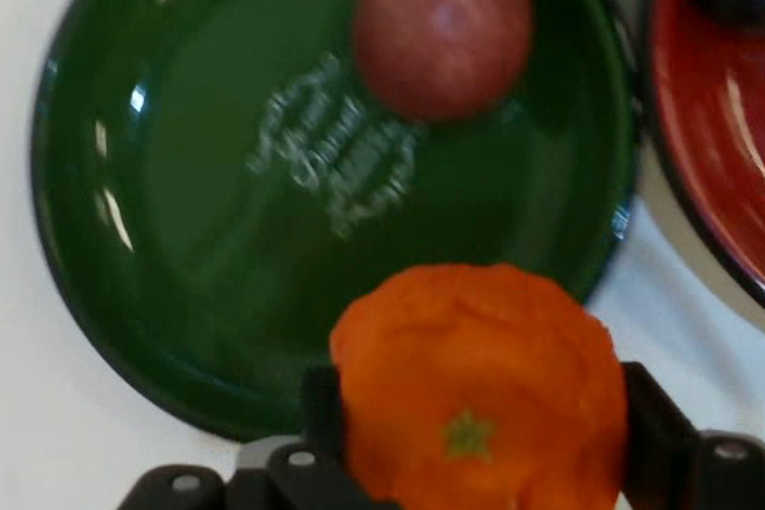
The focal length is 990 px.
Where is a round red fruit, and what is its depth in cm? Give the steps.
Location: (442, 20)
Endpoints: (353, 18), (532, 18)
Span in pixels = 532 - 353 = 179 px
Actual span: about 5.9 cm
Depth = focal length * actual span / span in pixels = 990 * 5.9 / 179 = 32.6 cm
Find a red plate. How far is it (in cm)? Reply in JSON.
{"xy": [752, 178], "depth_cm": 33.6}
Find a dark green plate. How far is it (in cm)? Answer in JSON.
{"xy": [177, 210], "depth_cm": 39.5}
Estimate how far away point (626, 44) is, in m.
0.328
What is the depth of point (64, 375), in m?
0.411
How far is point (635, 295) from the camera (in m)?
0.350
